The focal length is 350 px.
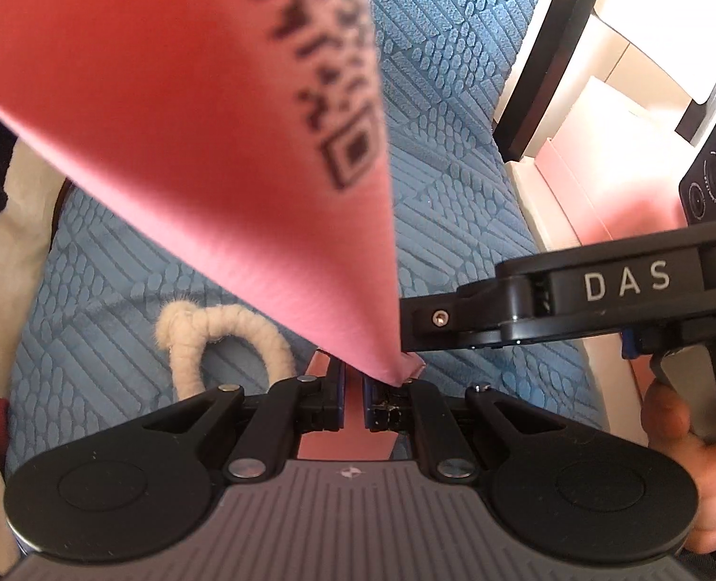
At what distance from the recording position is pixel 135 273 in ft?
0.600

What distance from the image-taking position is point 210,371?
16.6 cm

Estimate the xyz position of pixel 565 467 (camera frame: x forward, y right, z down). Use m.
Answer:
(0.053, 0.041, 0.035)

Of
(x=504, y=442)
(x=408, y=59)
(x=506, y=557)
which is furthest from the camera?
(x=408, y=59)

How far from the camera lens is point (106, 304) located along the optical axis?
169mm

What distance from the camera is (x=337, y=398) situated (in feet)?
0.330

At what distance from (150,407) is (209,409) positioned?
0.336 ft

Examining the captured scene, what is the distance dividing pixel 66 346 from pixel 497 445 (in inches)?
8.61

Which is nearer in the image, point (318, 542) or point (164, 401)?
point (318, 542)

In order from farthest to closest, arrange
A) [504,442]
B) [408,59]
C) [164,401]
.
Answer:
1. [408,59]
2. [164,401]
3. [504,442]

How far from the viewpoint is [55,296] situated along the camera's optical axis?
0.532 feet

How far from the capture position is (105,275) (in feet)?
0.583

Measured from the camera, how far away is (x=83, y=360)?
150 mm

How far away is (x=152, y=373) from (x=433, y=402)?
5.80 inches

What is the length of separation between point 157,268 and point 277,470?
174mm

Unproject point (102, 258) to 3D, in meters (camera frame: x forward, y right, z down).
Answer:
(0.182, -0.166, -0.021)

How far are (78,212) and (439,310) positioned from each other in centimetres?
25.7

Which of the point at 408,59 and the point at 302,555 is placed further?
the point at 408,59

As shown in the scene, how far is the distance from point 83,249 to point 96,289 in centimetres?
3.8

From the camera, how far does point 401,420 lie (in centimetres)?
9.8

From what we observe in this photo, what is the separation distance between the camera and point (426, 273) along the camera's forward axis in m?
0.229

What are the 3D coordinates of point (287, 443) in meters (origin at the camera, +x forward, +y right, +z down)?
(0.072, -0.016, 0.034)

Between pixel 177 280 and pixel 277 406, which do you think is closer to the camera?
pixel 277 406
